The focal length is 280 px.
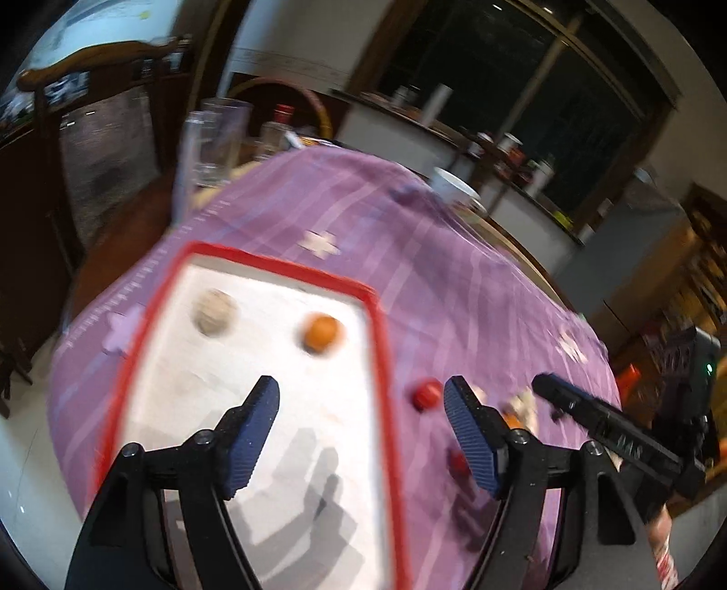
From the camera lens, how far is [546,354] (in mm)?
438

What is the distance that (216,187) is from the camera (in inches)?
15.73

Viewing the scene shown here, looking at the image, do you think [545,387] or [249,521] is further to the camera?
[545,387]

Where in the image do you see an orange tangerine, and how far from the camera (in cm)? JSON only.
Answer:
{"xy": [323, 331], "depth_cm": 23.3}

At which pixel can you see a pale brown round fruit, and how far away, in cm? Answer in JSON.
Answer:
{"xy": [214, 312], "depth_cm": 20.1}

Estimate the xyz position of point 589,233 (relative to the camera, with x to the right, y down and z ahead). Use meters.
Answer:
(1.613, -0.519, 1.452)

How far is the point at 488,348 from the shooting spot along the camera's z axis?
0.363 meters

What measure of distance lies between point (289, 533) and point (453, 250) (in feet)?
1.697

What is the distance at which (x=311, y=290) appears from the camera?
0.290 metres

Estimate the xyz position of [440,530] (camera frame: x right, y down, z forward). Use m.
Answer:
(0.067, 0.194, 0.177)

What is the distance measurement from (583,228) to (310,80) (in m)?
2.019

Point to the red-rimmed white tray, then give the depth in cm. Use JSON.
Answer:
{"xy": [384, 363], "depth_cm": 24.1}

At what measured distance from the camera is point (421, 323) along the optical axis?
335 millimetres

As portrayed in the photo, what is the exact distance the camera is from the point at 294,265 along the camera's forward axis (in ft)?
0.886

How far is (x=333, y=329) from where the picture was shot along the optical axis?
9.42 inches

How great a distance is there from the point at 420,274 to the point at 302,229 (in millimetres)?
176

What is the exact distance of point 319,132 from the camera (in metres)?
1.351

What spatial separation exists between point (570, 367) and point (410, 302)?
38.2 cm

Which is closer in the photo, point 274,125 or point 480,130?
point 274,125

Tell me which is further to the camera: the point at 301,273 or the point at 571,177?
the point at 571,177
